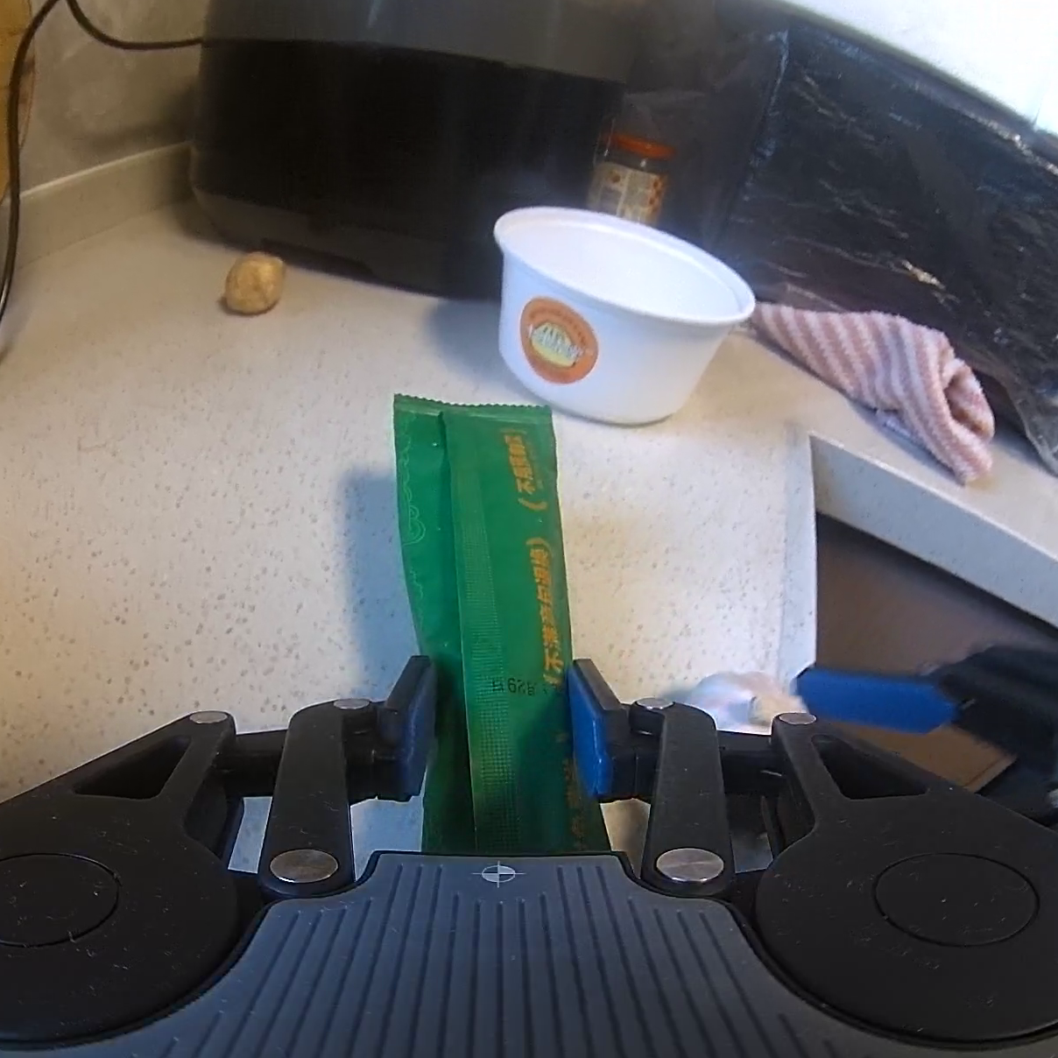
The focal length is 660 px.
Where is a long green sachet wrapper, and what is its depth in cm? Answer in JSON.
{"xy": [476, 470], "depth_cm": 18.5}
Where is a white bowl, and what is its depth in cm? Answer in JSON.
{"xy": [613, 312], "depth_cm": 28.2}
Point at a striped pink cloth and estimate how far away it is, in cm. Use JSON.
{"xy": [890, 363], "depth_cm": 40.9}
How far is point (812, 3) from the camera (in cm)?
31.0
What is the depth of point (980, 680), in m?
0.153
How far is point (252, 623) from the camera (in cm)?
21.0
